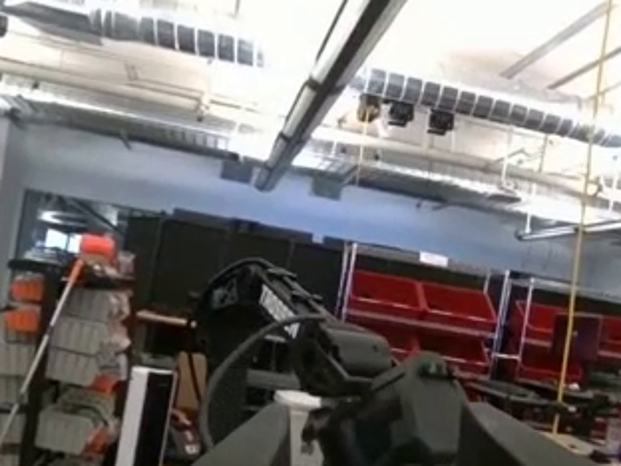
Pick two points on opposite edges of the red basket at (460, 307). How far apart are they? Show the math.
Physical size ≈ 47.3 cm
Edge pixels: (425, 300), (494, 313)
Apparent size = √((494 − 425)² + (313 − 300)²) = 70 px
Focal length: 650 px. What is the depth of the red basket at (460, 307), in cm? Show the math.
Depth = focal length × physical size / apparent size = 650 × 47.3 / 70 = 439.2 cm
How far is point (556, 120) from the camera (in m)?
4.017
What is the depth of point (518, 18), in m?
3.493
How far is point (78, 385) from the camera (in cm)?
256.2
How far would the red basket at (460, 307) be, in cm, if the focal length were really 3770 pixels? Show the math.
Depth = focal length × physical size / apparent size = 3770 × 47.3 / 70 = 2547.4 cm
